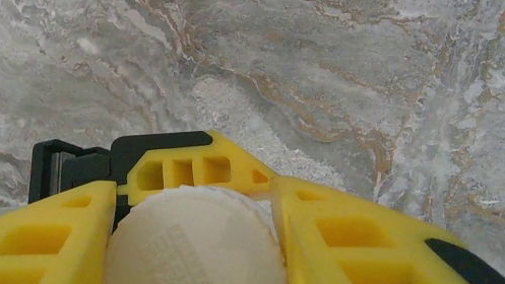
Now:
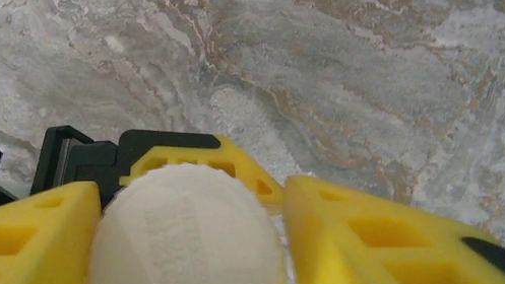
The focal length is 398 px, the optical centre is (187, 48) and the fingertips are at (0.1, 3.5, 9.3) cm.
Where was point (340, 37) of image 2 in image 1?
[311, 18]
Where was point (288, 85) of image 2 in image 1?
[266, 69]
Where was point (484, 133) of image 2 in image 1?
[449, 94]
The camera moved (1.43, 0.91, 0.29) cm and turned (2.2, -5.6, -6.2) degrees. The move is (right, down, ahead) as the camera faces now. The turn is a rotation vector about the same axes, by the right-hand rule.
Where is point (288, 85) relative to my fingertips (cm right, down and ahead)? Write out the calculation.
In image 1: (266, 69)
Lens distortion: small
Corrected for the turn = (266, 69) rotated by (-2.2, 5.6, 6.2) degrees = (304, 96)
Parallax in x = 304 − 288 = 16 px
Pixels from centre = 304 − 187 = 117 px
Depth = (focal length × move right − pixels from centre × move ahead) ÷ parallax = (398 × 1.43 − 117 × 0.29) ÷ 16 = (569.14 − 33.93) ÷ 16 = 535.21 ÷ 16 = 33.5 cm
Right of the camera = (x − centre x) × depth ÷ focal length = (288 − 187) × 33.5 ÷ 398 = 8.5 cm
Down from the camera = (y − centre y) × depth ÷ focal length = (85 − 48) × 33.5 ÷ 398 = 3.1 cm
From the fingertips = (right, down, depth) − fingertips = (8.5, 3.1, 33.5) − (0.1, 3.5, 9.3) = (8.4, -0.4, 24.2) cm
Would closing now pinch that exact spot? no
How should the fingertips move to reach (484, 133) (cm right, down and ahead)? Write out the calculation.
In image 1: (449, 94)
Lens distortion: small
Corrected for the turn = (449, 94) rotated by (-2.2, 5.6, 6.2) degrees = (503, 146)
Parallax in x = 503 − 484 = 19 px
Pixels from centre = 503 − 187 = 316 px
Depth = (focal length × move right − pixels from centre × move ahead) ÷ parallax = (398 × 1.43 − 316 × 0.29) ÷ 19 = (569.14 − 91.64) ÷ 19 = 477.5 ÷ 19 = 25.1 cm
Right of the camera ≈ 19.0 cm
Down from the camera ≈ 5.5 cm
From the fingertips = (right, down, depth) − fingertips = (19.0, 5.5, 25.1) − (0.1, 3.5, 9.3) = (18.9, 2.0, 15.8) cm
Would closing now pinch that exact spot? no
